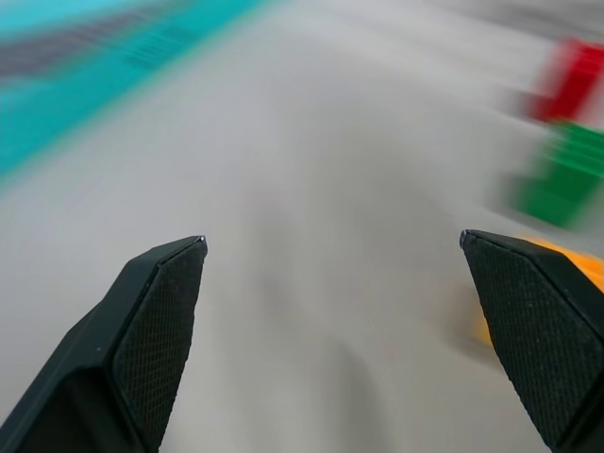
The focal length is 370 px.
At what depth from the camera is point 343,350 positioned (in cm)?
15.1

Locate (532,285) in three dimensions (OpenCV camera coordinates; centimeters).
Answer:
(4.5, 1.1, 7.2)

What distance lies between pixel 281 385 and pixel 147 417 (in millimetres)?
83

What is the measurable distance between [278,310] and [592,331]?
11.7 cm

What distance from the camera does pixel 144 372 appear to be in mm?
65

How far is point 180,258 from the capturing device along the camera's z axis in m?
0.084

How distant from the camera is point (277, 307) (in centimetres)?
16.1

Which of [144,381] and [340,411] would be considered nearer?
[144,381]

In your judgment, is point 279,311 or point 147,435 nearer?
point 147,435

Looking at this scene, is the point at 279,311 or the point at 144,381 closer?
the point at 144,381

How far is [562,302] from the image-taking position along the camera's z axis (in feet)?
0.211

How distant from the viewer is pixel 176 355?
8.0 cm

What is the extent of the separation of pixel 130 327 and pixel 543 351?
0.074m

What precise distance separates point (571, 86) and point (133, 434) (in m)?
0.266

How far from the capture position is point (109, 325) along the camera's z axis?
0.198 ft

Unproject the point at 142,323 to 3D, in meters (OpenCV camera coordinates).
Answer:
(-0.027, 0.016, 0.063)

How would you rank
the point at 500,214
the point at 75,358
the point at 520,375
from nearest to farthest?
the point at 75,358, the point at 520,375, the point at 500,214

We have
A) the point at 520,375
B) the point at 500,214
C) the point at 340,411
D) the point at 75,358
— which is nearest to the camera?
the point at 75,358

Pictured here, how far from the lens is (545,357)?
0.224 ft

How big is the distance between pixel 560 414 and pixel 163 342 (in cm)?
7.4

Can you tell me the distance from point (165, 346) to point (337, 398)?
8.8 cm

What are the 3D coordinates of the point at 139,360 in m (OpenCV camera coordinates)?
(-0.028, 0.023, 0.063)

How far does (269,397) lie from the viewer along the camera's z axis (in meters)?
0.139
